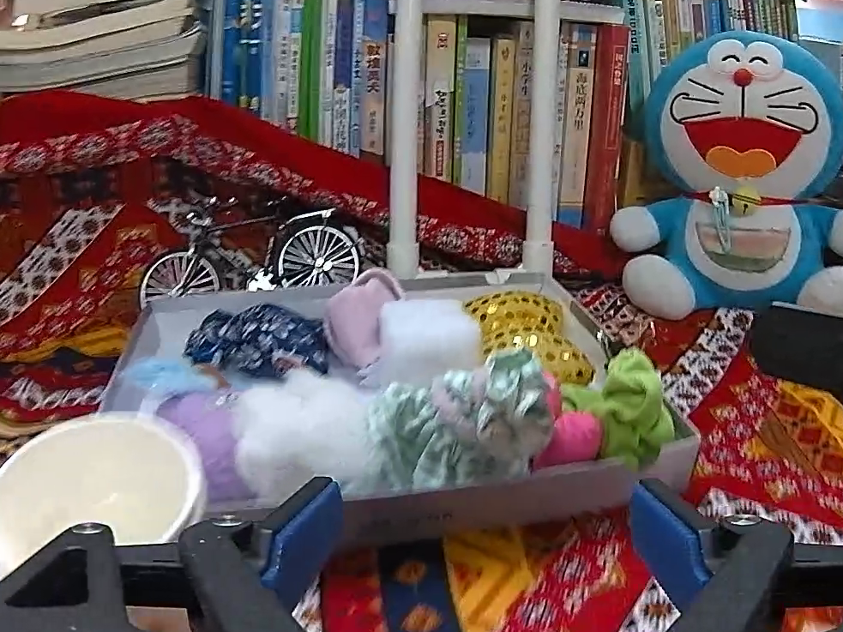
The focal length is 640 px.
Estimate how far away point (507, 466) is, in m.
0.293
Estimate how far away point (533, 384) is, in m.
0.283
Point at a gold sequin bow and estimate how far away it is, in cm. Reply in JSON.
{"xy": [525, 326], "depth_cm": 41.5}
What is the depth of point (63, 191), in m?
0.411
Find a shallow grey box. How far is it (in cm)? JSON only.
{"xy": [495, 499], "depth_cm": 28.1}
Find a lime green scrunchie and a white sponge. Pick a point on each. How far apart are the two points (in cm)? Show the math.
Lime green scrunchie: at (628, 399), depth ≈ 30.2 cm
White sponge: at (426, 330), depth ≈ 32.9 cm
Difference in the image plane ≈ 10.4 cm
Depth difference = 32.9 - 30.2 = 2.7 cm
Total distance = sqrt(difference in the image plane^2 + depth difference^2) = sqrt(10.4^2 + 2.7^2) = 10.7 cm
